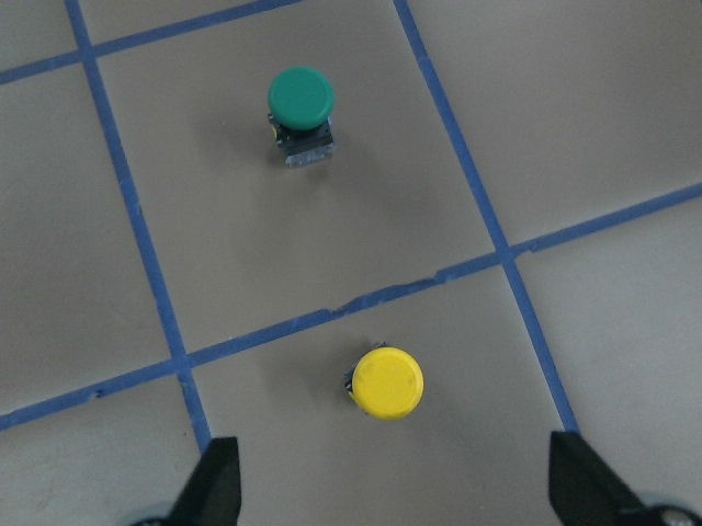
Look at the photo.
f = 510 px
1. From this vantage point, how far off is the point at 452,92?
0.385 meters
2. What's the straight distance from the point at 558,261 over to the button at pixel 387,381?
0.174 meters
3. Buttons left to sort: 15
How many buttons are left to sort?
There are 15 buttons left to sort.
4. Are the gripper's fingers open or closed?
Open
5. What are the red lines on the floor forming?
The lines are blue, and they form a grid
6. Give me the depth of the point at 90,365.
0.342 meters
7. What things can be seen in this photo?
Two round-topped objects, floor with blue lines, gripper fingers
